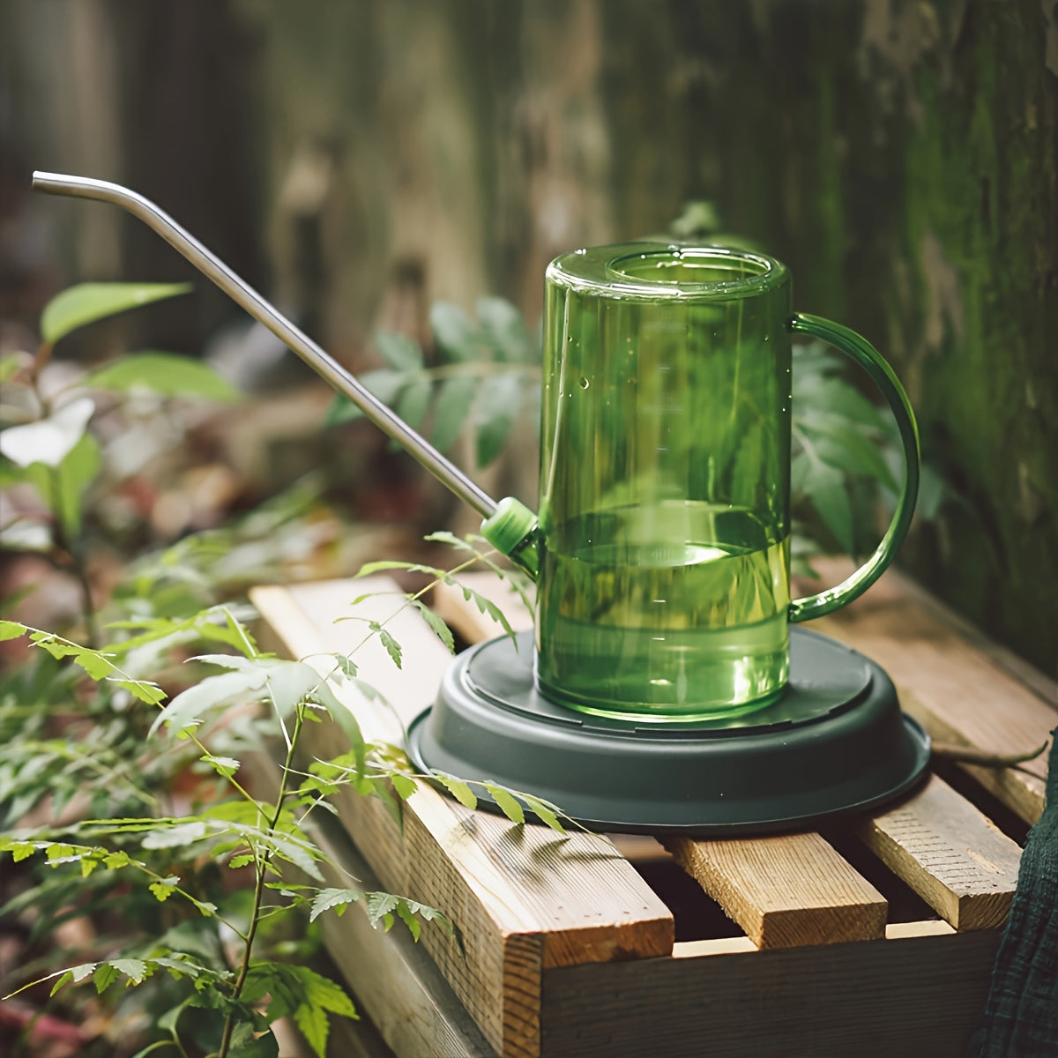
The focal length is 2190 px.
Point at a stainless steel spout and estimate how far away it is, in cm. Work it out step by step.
Pixel: (274, 324)
Edge pixels: (36, 173), (493, 506)
Size in pixels = sqrt((493 - 36)^2 + (506 - 173)^2) = 565 px
Real size ≈ 22.4 cm
Depth = focal length * real size / size in pixels = 2190 * 22.4 / 565 = 86.8 cm
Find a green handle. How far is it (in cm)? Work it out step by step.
Pixel: (910, 465)
Edge pixels: (861, 593), (868, 342)
Size in pixels = sqrt((868 - 861)^2 + (593 - 342)^2) = 251 px
Real size ≈ 10.0 cm
Depth = focal length * real size / size in pixels = 2190 * 10.0 / 251 = 87.3 cm
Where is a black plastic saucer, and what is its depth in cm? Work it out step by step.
Pixel: (679, 760)
Edge pixels: (408, 739), (925, 756)
Size in pixels = sqrt((925 - 408)^2 + (756 - 739)^2) = 517 px
Real size ≈ 20.1 cm
Depth = focal length * real size / size in pixels = 2190 * 20.1 / 517 = 85.1 cm
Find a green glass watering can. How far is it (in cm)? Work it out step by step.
Pixel: (644, 471)
Edge pixels: (40, 173), (827, 610)
Size in pixels = sqrt((827 - 40)^2 + (610 - 173)^2) = 900 px
Real size ≈ 35.1 cm
Depth = focal length * real size / size in pixels = 2190 * 35.1 / 900 = 85.4 cm
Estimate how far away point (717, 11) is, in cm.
127.3
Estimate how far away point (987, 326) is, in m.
1.05
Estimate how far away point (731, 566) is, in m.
0.84
